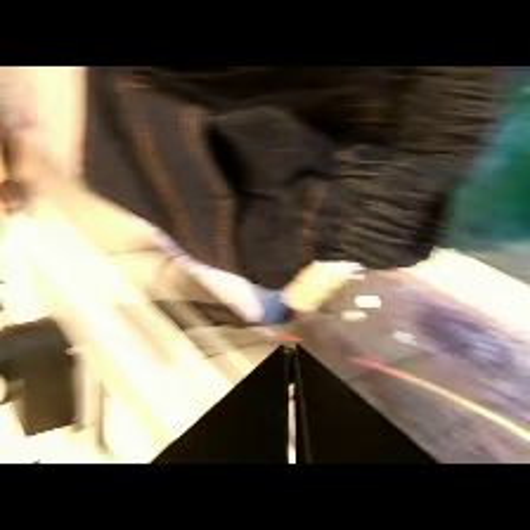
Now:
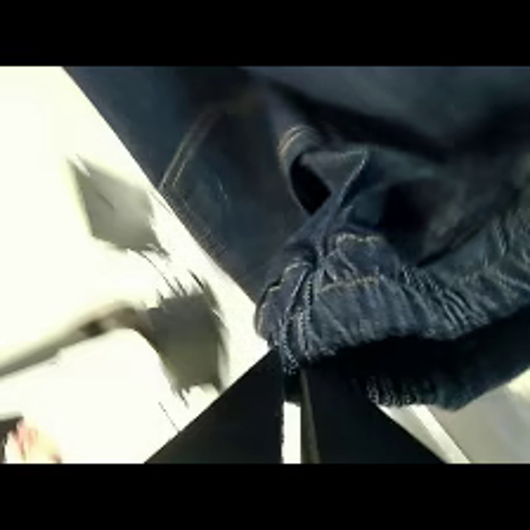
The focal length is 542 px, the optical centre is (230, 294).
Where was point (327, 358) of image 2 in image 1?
moved
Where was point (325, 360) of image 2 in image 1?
moved
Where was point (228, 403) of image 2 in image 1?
on the gripper
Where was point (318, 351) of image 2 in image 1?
moved
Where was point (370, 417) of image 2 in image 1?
on the gripper
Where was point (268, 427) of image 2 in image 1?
on the gripper
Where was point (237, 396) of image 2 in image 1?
on the gripper
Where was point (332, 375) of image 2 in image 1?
on the gripper
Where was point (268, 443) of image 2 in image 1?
on the gripper
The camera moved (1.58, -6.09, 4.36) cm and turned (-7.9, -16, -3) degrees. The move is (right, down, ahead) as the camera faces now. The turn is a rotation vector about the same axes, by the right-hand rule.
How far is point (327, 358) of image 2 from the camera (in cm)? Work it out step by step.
Match in image 1: it moved, so can't triangulate
Depth ≈ 14.5 cm
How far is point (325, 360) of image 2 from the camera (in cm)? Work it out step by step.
Match in image 1: it moved, so can't triangulate
Depth ≈ 14.5 cm
